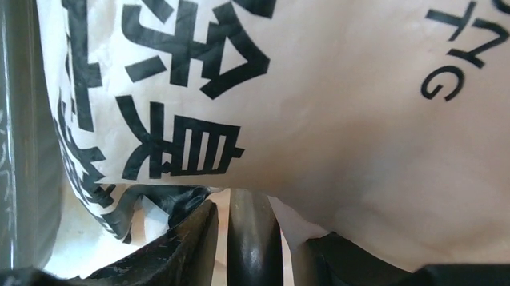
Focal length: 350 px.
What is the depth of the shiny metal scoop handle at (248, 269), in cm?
11.9
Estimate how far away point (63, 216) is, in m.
0.22
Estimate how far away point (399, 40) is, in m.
0.07
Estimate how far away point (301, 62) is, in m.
0.07
